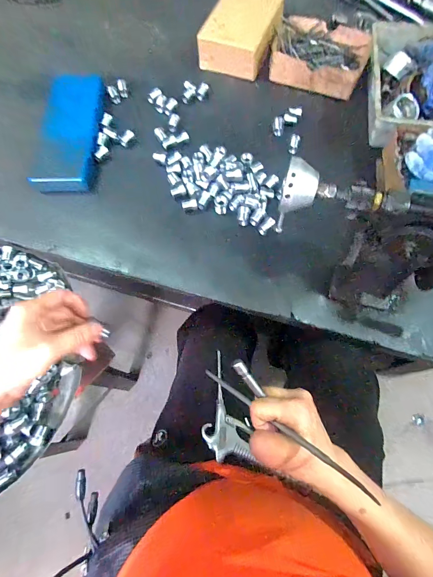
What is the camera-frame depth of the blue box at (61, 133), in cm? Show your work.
Edges: (73, 75), (59, 192)
Actual size parallel to the image plane ≈ 20.7 cm
Apparent size = √((73 − 59)² + (192 − 75)²) = 118 px
Focal length ≈ 310 px
Distance from the camera = focal length × actual size / apparent size = 310 × 20.7 / 118 = 54.4 cm
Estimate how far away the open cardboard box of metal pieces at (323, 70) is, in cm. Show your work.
Edges: (272, 42), (365, 66)
Actual size parallel to the image plane ≈ 18.3 cm
Apparent size = √((365 − 272)² + (66 − 42)²) = 96 px
Distance from the camera = focal length × actual size / apparent size = 310 × 18.3 / 96 = 59.1 cm
